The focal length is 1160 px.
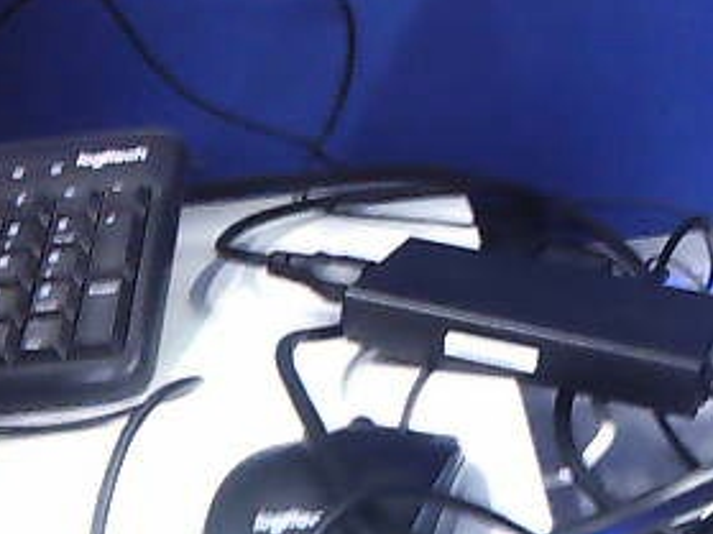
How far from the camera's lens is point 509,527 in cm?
28.0

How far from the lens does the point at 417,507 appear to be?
0.893ft

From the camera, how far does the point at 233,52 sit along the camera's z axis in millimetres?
630

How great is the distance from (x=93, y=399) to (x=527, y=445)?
0.522ft

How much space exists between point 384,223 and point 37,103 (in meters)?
0.201

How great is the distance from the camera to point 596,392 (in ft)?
1.247

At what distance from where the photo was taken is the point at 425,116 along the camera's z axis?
0.642 metres

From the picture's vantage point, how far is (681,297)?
408 millimetres

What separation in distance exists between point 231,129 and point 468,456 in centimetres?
33.5

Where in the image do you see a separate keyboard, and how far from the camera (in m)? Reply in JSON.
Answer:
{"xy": [37, 254], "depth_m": 0.470}

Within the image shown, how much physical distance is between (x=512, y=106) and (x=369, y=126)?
79 millimetres

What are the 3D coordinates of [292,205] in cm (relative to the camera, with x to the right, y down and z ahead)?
(-3.1, -3.0, 59.2)

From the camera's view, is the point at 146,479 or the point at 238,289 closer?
the point at 146,479

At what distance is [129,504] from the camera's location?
355 mm

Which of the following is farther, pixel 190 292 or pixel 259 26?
pixel 259 26

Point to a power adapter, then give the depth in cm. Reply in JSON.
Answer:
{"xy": [532, 318], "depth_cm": 39.2}

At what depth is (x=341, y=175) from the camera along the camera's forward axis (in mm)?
640

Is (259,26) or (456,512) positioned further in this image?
(259,26)

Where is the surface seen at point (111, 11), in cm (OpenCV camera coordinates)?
(-12.2, -12.7, 62.1)
